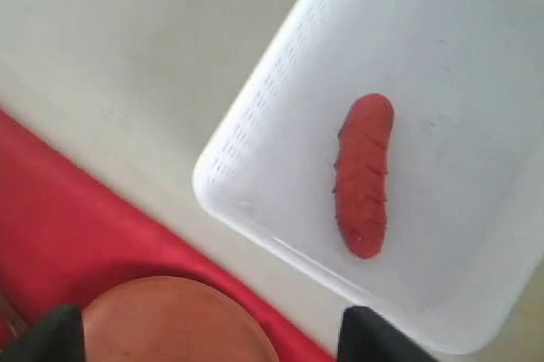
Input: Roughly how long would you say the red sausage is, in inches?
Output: 3.7 inches
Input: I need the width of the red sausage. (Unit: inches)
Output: 1.1 inches
